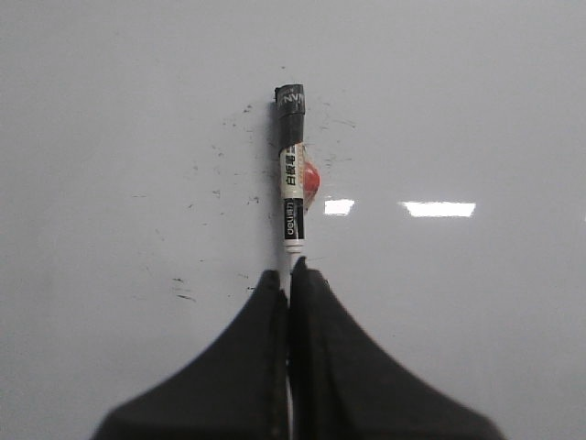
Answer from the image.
How far is the spot at 36,304 to the spot at 160,154? Use centimeters. Reply in plain English.
Answer:
From the spot at 36,304 to the spot at 160,154 it is 14.0cm.
please estimate depth for the marker located at 293,182
Use centimeters. Reply in plain English.
Answer:
Relative to the camera, the marker located at 293,182 sits at a depth of 29.4cm.
Find the distance between the spot at 76,368 and the camera. Use centimeters. Reply in plain English.
Answer:
The spot at 76,368 is at a depth of 32.4cm.
How far is it from the marker located at 293,182 over to the spot at 318,131? Use centimeters. Reply in plain English.
Answer:
The estimated distance from the spot at 318,131 to the marker located at 293,182 is 6.1cm.
Tell me the distance from the viewpoint to the spot at 229,223. Use centimeters. Reply in plain English.
Answer:
Seen from the camera, the spot at 229,223 lies at a depth of 33.0cm.
